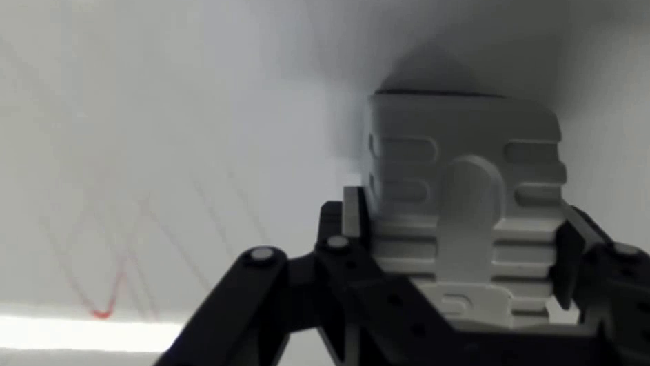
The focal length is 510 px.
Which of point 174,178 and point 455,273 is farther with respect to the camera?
point 174,178

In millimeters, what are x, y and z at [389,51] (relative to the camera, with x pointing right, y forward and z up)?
(23, 178, 47)

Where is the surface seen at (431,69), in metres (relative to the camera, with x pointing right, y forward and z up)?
(0.038, 0.181, 0.041)

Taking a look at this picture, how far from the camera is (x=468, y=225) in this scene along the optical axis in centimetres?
15.3

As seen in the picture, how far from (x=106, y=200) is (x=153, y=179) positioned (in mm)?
23

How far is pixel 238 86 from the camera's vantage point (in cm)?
18.4

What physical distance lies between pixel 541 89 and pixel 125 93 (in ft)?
0.503

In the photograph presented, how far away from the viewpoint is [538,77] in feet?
0.598

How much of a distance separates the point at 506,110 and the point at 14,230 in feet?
0.664

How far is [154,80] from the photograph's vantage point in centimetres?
18.3

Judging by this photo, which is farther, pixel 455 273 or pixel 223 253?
pixel 223 253

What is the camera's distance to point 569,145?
196 millimetres

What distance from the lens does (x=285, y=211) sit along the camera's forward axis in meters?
0.212

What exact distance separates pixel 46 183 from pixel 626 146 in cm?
23.2

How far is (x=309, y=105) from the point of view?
18.8cm

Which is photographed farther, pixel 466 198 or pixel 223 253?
pixel 223 253

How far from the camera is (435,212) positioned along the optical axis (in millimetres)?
150

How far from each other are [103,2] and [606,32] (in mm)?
172

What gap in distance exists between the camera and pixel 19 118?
19.0cm

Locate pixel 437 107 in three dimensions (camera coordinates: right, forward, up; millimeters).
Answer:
(36, 161, 24)

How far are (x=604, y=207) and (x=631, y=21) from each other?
0.078 meters
